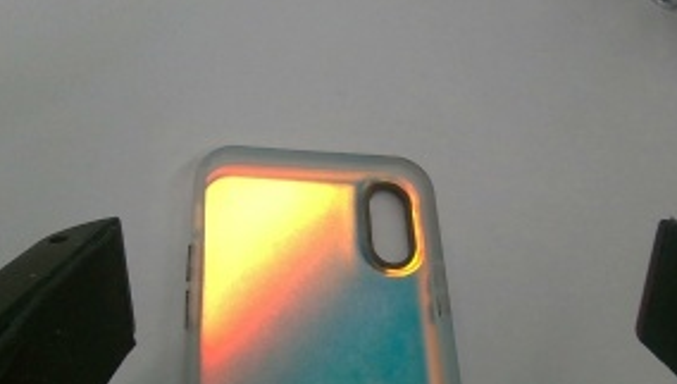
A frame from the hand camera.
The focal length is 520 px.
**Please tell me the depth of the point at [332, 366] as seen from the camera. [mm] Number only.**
144

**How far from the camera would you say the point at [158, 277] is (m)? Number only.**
0.14

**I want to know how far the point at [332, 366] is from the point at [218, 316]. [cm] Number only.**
4

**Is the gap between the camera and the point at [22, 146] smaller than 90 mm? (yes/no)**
no

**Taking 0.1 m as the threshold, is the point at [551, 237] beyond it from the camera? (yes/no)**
yes

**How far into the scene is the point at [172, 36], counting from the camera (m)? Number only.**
0.18

